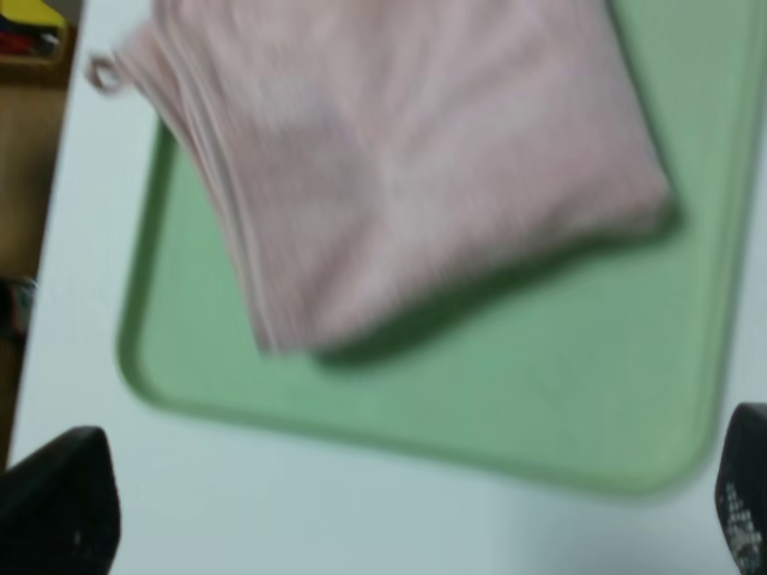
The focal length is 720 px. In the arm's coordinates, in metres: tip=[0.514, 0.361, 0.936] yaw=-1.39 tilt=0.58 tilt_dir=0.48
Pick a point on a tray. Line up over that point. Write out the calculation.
Tray: at (575, 359)
Going straight down, the gripper lands at: (481, 426)
Offset right in the image ≈ 0.040 m
Offset up in the image ≈ 0.027 m
Image right, in the arm's axes = (cos(yaw), sin(yaw)) = (cos(-1.39), sin(-1.39)) = (0.180, -0.984)
Image up, in the arm's axes = (-sin(yaw), cos(yaw)) = (0.984, 0.180)
Move = offset right × image right + offset up × image up = 0.040 × (0.180, -0.984) + 0.027 × (0.984, 0.180) = (0.034, -0.035) m
Goal = tip + move = (0.514, 0.361) + (0.034, -0.035) = (0.548, 0.326) m
Length of the move = √(0.034² + (-0.035)²) = 0.049 m
Lined up to begin with (within 0.02 m)? 0.049 ≥ 0.02, so no
